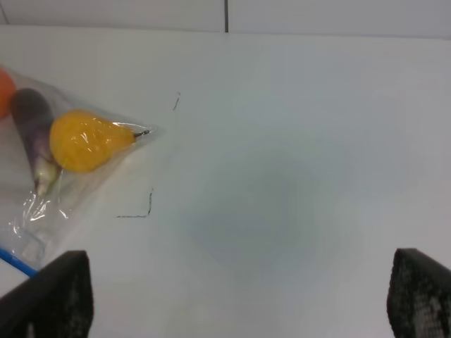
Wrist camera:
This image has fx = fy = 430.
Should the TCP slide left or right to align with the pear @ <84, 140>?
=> It's left for the pear @ <84, 140>.
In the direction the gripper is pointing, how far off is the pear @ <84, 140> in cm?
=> Around 37.2 cm to go.
